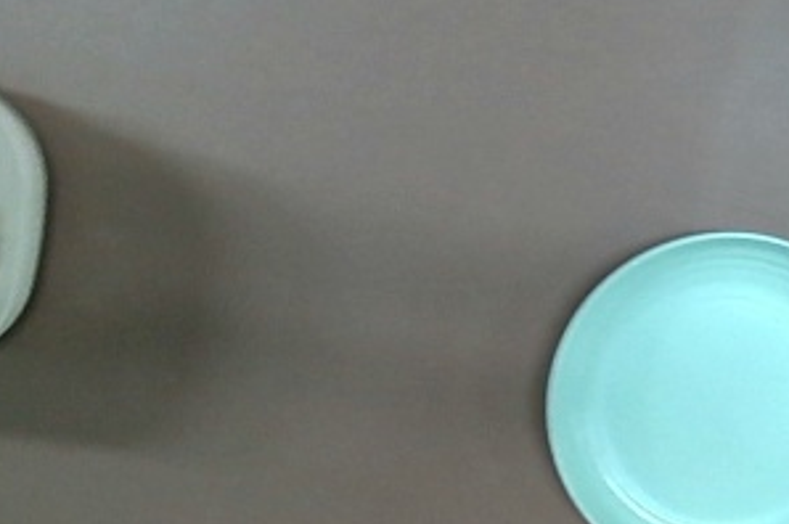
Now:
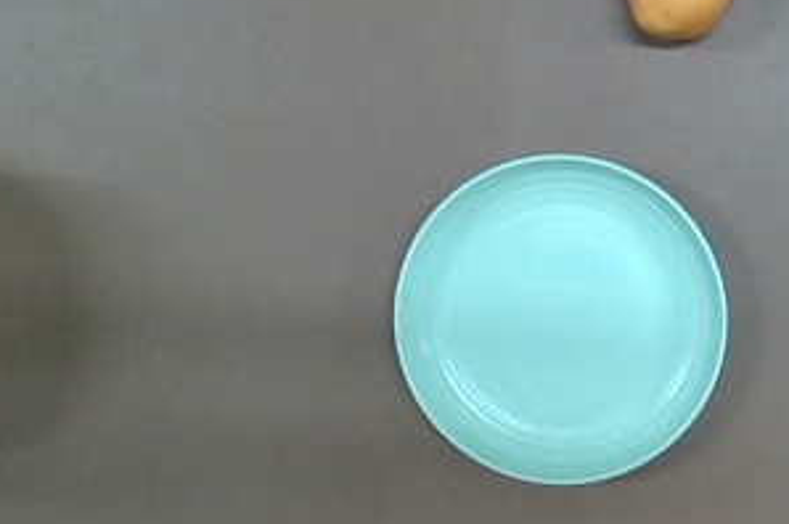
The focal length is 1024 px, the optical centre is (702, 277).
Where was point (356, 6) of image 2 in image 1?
[563, 31]
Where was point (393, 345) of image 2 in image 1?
[542, 399]
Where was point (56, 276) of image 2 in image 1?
[183, 264]
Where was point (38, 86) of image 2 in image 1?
[200, 56]
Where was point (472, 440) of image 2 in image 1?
[608, 518]
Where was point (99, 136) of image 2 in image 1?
[257, 121]
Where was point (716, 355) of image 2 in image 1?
out of view
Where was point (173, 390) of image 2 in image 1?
[289, 407]
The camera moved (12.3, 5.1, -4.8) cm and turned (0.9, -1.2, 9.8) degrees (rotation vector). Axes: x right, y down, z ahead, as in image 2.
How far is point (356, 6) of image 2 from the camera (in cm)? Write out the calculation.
Match in image 1: (563, 31)
Lens distortion: small
With the camera's turn undone = (563, 31) rotated by (-0.9, 1.2, -9.8) degrees = (547, 74)
Disparity in x = 547 - 356 = 191 px
Pixels from centre = 547 - 702 = -155 px
Depth = (focal length · move right - pixels from centre · move ahead) / disparity = (1024 · 12.3 - (-155) · (-4.8)) / 191 = (12595.2 - 744) / 191 = 11851.2 / 191 = 62.0 cm
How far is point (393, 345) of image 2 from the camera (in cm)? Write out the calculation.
Match in image 1: (542, 399)
Lens distortion: small
With the camera's turn undone = (542, 399) rotated by (-0.9, 1.2, -9.8) degrees = (588, 439)
Disparity in x = 588 - 393 = 195 px
Pixels from centre = 588 - 702 = -114 px
Depth = (focal length · move right - pixels from centre · move ahead) / disparity = (1024 · 12.3 - (-114) · (-4.8)) / 195 = (12595.2 - 547.2) / 195 = 12048 / 195 = 61.8 cm
